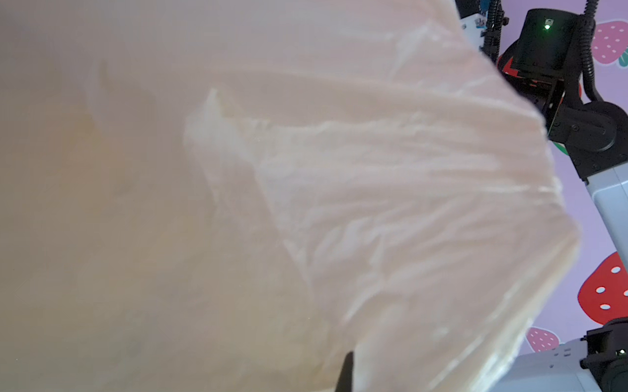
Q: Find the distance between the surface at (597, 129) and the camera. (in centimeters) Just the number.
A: 26.4
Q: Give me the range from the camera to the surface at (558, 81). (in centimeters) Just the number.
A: 29.2
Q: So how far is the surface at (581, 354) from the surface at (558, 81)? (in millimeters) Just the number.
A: 284
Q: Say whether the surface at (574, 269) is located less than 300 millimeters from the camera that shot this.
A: No
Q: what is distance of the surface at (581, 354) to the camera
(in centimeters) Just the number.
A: 33.7
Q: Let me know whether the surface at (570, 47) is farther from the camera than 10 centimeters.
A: Yes
